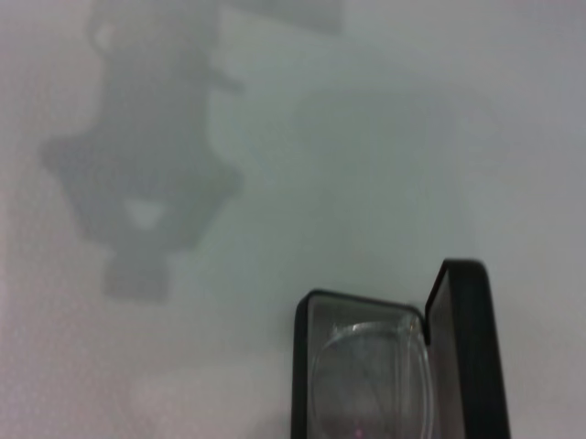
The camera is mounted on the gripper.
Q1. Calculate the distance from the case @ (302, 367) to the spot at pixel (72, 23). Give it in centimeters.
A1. Approximately 21.1 cm.

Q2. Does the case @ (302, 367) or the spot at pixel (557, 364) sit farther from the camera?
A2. That's the spot at pixel (557, 364).

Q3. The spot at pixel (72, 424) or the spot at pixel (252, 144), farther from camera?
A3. The more distant is the spot at pixel (252, 144).

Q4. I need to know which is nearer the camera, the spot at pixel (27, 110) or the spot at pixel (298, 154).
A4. That's the spot at pixel (27, 110).

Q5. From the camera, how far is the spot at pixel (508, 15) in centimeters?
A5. About 46.4 cm.

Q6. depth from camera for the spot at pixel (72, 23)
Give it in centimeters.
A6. That's 29.1 cm.

